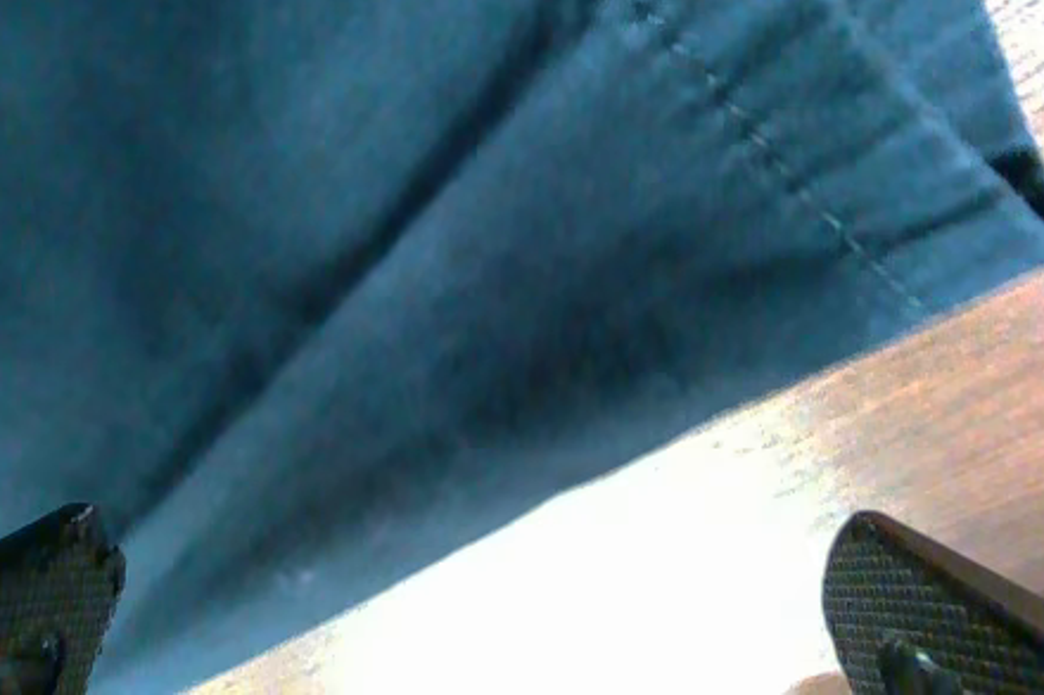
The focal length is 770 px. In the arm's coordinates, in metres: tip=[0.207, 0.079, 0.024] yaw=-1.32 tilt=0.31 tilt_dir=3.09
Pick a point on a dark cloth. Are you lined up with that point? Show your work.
Dark cloth: pixel (115, 69)
Going straight down, the gripper lands at: (491, 343)
Error right in the image ~ -0.047 m
Error up in the image ~ 0.046 m
Image right, in the arm's axes = (cos(yaw), sin(yaw)) = (cos(-1.32), sin(-1.32)) = (0.248, -0.969)
Image up, in the arm's axes = (-sin(yaw), cos(yaw)) = (0.969, 0.248)
Move = error right * image right + error up * image up = -0.047 * (0.248, -0.969) + 0.046 * (0.969, 0.248) = (0.033, 0.057) m
Target = tip + move = (0.207, 0.079) + (0.033, 0.057) = (0.240, 0.136) m
Distance to move = sqrt(0.033**2 + 0.057**2) = 0.066 m
Lined up (within 0.02 m)? 0.066 >= 0.02, so no
